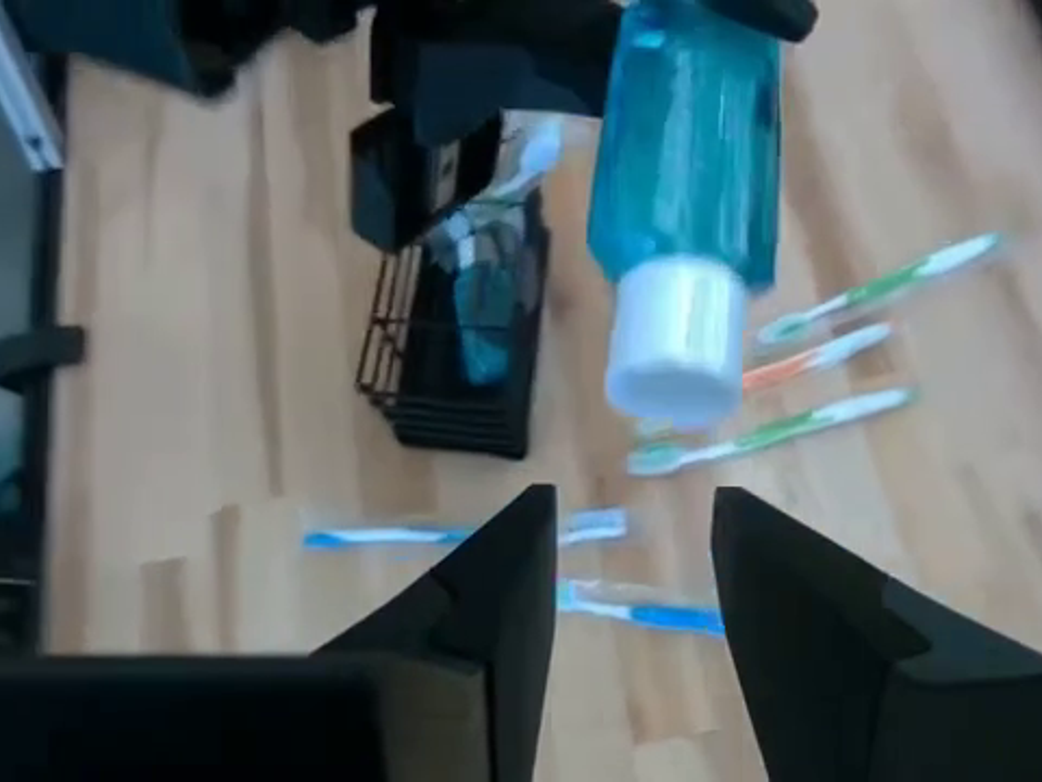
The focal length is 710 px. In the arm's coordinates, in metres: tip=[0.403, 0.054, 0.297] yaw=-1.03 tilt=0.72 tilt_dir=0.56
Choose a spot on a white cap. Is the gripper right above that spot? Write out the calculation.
White cap: pixel (671, 383)
Where the gripper would land: (597, 619)
Offset right in the picture: about 0.005 m
Offset up in the picture: about 0.019 m
Picture right, in the arm's axes = (cos(yaw), sin(yaw)) = (cos(-1.03), sin(-1.03)) = (0.515, -0.857)
Picture up, in the arm's axes = (-sin(yaw), cos(yaw)) = (0.857, 0.515)
Move = offset right * picture right + offset up * picture up = 0.005 * (0.515, -0.857) + 0.019 * (0.857, 0.515) = (0.019, 0.006) m
Goal = tip + move = (0.403, 0.054) + (0.019, 0.006) = (0.422, 0.060) m
Distance to move = sqrt(0.019^2 + 0.006^2) = 0.01992 m
Lined up (within 0.02 m)? 0.01992 < 0.02, so yes
